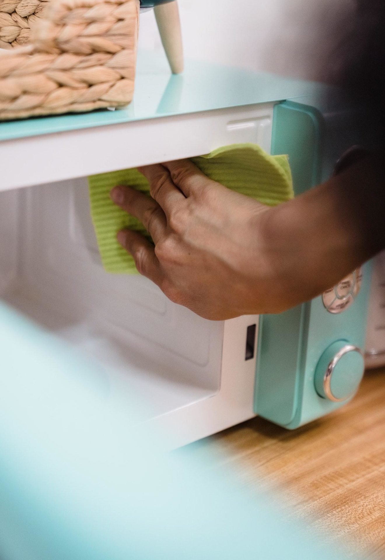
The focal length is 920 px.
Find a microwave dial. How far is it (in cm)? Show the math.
Pixel: (339, 371)
Endpoints: (329, 400), (349, 344)
Span in the image = √((349 - 329)² + (400 - 344)²) = 59 px
Physical span ≈ 5.3 cm
Distance from the camera = focal length × physical span / span in the image = 920 × 5.3 / 59 = 82.6 cm
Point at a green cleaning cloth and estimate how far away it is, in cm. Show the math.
Pixel: (214, 166)
Endpoints: (93, 223), (286, 159)
Span in the image = √((286 - 93)² + (223 - 159)²) = 203 px
Physical span ≈ 15.8 cm
Distance from the camera = focal length × physical span / span in the image = 920 × 15.8 / 203 = 71.6 cm
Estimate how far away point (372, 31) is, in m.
0.425
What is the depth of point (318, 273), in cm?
52.1
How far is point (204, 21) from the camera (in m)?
1.016
